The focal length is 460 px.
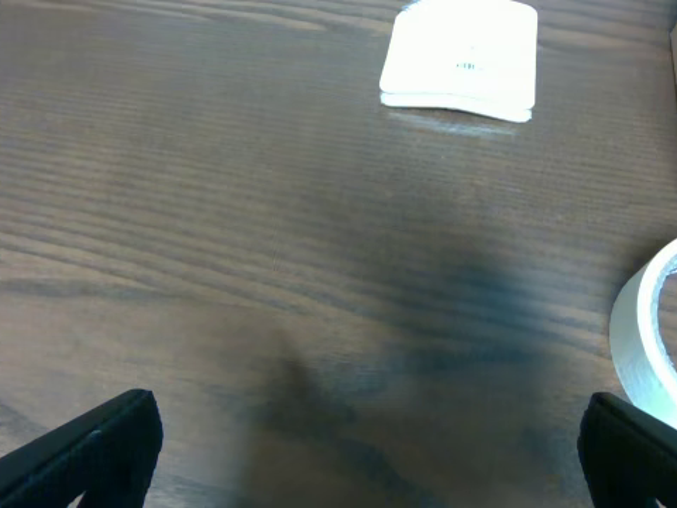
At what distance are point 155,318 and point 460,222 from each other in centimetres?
13.9

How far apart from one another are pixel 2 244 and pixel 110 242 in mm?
52

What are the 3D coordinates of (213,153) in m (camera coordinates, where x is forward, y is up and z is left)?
(0.238, 0.052, 0.063)

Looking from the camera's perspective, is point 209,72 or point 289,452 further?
point 209,72

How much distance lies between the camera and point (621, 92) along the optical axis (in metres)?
0.23

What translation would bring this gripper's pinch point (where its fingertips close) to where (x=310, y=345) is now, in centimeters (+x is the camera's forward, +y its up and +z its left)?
(9.0, -0.3, 1.6)

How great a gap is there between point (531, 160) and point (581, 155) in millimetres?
25

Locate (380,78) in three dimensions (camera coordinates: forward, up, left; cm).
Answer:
(25.3, 9.8, -2.3)

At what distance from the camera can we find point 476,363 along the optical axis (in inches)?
6.92

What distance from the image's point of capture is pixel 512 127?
0.23 m

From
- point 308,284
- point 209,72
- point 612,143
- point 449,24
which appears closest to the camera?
point 308,284

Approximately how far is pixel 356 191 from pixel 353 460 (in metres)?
0.12

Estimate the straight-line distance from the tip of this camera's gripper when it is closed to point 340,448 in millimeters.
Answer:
80

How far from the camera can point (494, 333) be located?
0.592ft

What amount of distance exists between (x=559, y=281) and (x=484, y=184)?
0.06m

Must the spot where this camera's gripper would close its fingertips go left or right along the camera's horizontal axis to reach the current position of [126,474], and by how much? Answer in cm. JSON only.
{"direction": "left", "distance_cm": 4.5}

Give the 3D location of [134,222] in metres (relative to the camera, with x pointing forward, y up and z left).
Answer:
(0.221, 0.015, 0.096)

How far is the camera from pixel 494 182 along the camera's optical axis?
0.703 feet

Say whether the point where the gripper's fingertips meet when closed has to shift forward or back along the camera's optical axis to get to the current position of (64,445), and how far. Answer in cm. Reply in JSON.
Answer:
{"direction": "back", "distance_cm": 2.3}

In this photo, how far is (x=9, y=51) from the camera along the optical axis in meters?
0.29

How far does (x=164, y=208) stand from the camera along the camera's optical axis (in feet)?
0.73

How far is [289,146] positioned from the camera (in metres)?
0.24

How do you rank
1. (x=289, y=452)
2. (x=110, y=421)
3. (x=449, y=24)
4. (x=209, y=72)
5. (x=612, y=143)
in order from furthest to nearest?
(x=209, y=72) → (x=449, y=24) → (x=612, y=143) → (x=289, y=452) → (x=110, y=421)

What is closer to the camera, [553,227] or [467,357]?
[467,357]

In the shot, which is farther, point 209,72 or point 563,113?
point 209,72

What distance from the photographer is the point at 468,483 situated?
15.7cm

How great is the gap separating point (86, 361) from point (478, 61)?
23.0cm
